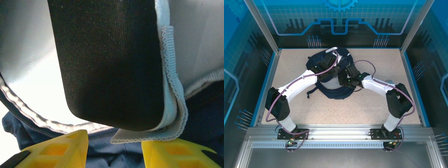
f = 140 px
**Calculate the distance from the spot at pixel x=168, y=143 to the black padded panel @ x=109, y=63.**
~52 mm

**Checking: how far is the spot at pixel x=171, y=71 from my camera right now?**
~62 mm

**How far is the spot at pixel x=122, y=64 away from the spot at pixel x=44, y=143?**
~57 mm

